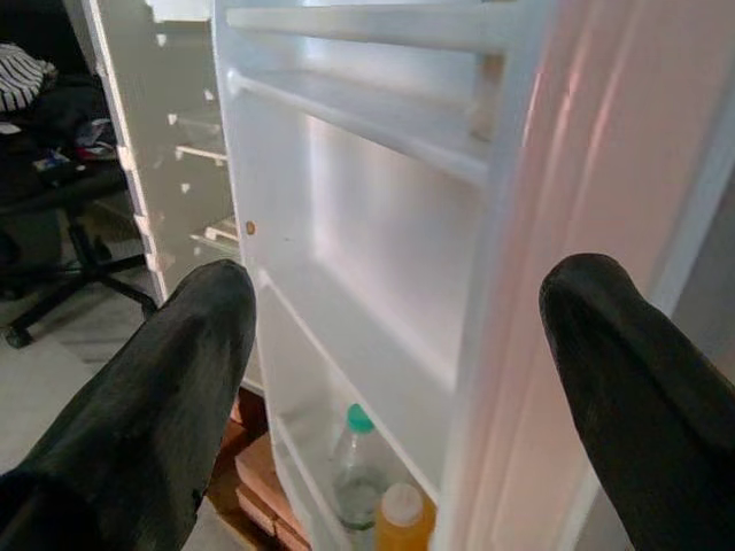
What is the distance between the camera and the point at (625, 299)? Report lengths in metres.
0.079m.
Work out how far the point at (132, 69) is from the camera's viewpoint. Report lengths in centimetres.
71.3cm.
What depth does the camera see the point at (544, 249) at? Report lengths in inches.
6.0in.
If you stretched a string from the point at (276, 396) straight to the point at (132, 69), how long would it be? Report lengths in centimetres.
54.8cm.
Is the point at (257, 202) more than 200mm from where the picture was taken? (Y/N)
Y.
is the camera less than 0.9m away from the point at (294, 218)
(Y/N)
Y.
